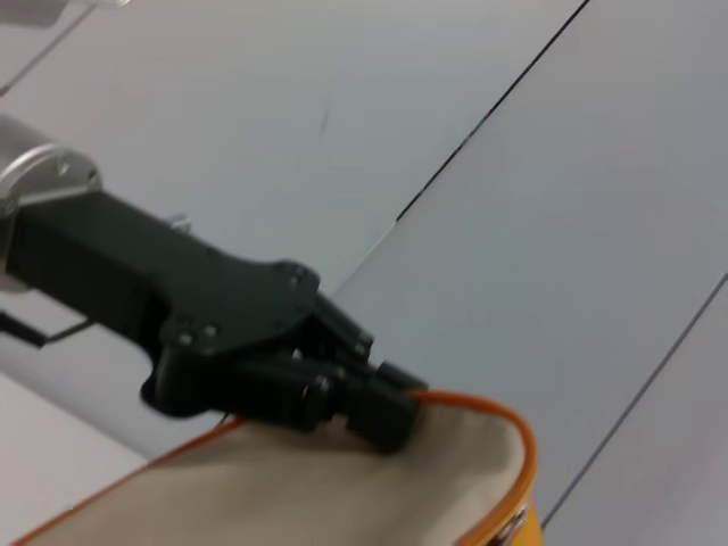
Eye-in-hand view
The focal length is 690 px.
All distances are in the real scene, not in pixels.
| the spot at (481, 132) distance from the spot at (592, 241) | 21 cm |
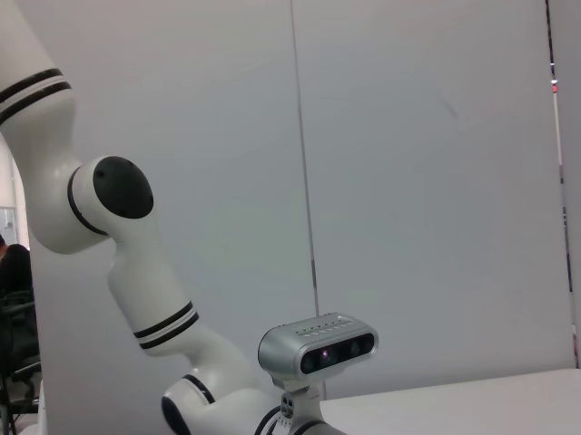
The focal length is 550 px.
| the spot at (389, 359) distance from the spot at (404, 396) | 6 cm |
